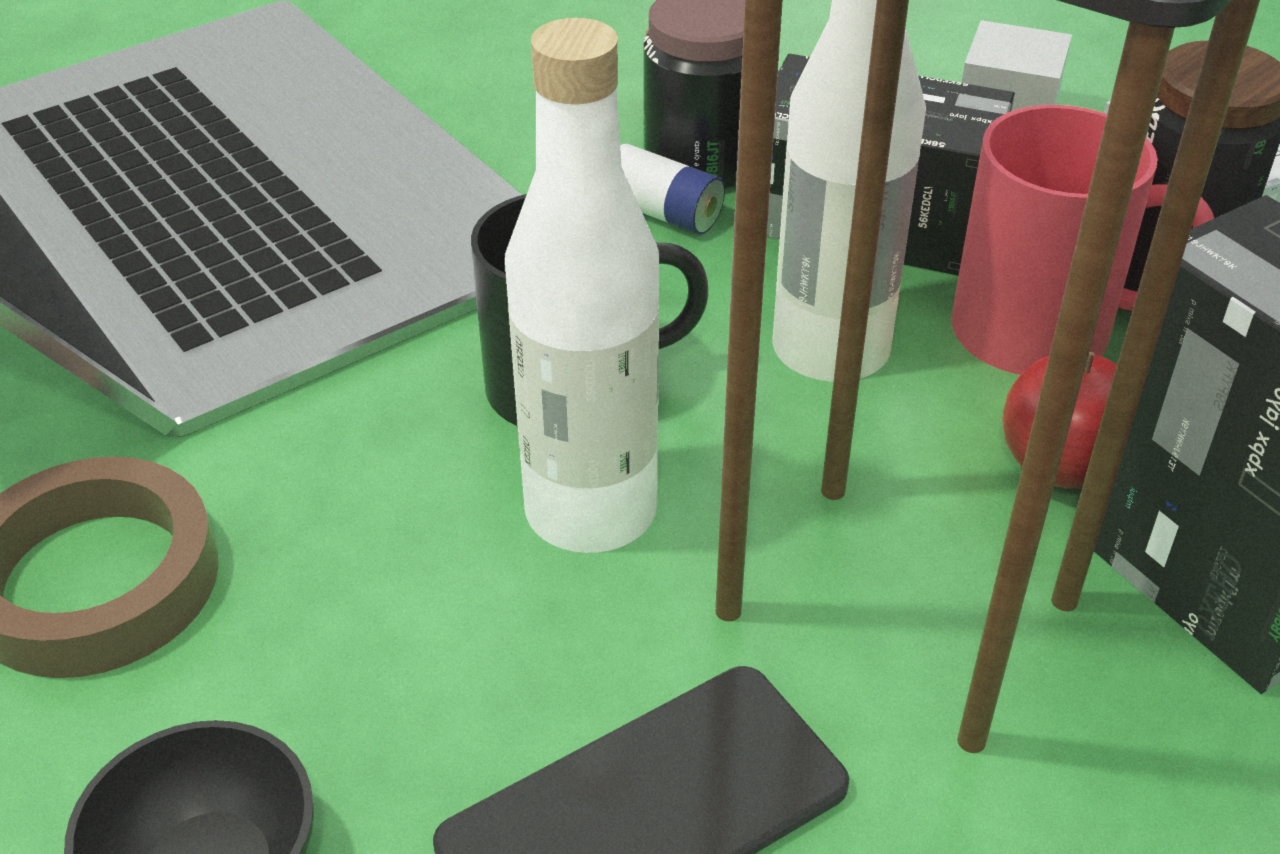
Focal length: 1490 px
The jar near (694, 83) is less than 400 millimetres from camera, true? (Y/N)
N
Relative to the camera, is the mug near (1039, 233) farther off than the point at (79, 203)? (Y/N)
N
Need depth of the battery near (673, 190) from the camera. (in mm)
810 millimetres
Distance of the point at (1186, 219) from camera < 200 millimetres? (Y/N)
N
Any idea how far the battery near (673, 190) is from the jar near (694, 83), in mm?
58 millimetres
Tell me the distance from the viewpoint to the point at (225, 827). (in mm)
549 millimetres
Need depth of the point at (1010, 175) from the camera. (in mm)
679 millimetres
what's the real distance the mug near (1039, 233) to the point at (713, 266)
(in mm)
188 millimetres
